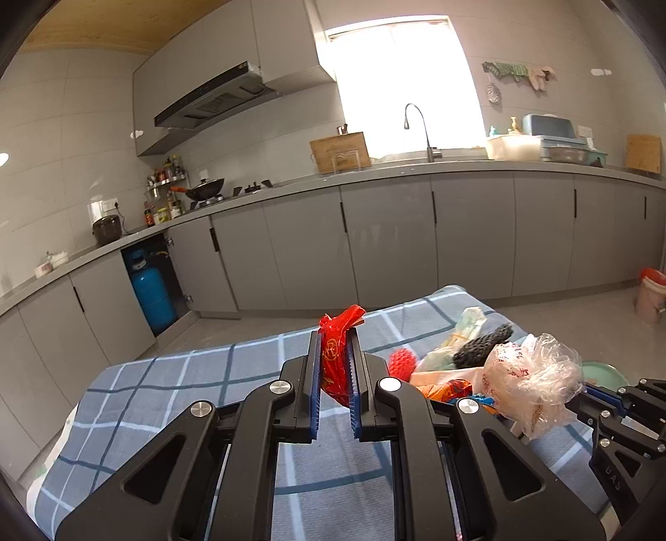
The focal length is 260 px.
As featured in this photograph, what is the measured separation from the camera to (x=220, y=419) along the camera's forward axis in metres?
0.066

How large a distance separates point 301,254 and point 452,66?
1.627 meters

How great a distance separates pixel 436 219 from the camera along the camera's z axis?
3.600 ft

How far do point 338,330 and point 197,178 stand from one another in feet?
7.764

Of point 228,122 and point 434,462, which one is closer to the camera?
point 434,462

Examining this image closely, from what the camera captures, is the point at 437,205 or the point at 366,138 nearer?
the point at 437,205

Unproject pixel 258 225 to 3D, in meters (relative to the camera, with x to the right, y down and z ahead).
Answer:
(-0.394, -0.258, 1.355)

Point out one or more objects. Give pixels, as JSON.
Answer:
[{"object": "pink bucket", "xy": [652, 296]}, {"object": "red film", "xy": [335, 362]}]

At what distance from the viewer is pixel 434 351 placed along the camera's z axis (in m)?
0.324

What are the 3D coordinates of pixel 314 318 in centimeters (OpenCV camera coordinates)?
(-9.1, 26.8, 150.3)

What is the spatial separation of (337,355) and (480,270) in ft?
4.141

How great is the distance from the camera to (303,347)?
44.9cm

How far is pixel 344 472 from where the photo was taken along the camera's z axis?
0.707 ft

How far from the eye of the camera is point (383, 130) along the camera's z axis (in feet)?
4.869

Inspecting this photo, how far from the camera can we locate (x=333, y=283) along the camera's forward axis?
54.00 inches

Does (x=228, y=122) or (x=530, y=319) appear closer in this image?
(x=530, y=319)

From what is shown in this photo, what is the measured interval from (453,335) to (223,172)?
2.082 meters

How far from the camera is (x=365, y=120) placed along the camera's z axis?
58.58 inches
